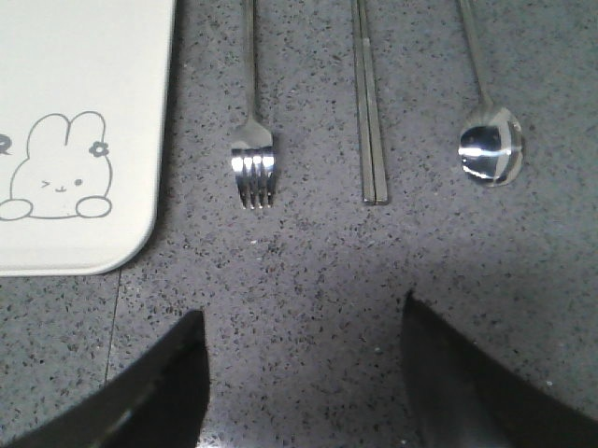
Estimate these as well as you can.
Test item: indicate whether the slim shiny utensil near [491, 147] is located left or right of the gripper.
Right
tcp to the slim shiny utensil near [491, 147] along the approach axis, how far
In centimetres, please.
About 16.1 cm
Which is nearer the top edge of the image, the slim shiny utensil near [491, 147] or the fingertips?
The slim shiny utensil near [491, 147]
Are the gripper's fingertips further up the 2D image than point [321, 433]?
Yes
